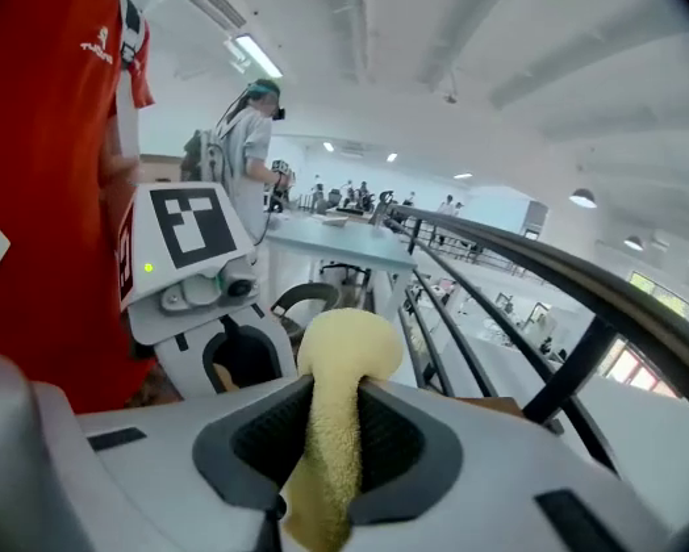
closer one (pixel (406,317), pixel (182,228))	pixel (182,228)
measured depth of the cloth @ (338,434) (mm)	84
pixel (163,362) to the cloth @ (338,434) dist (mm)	107
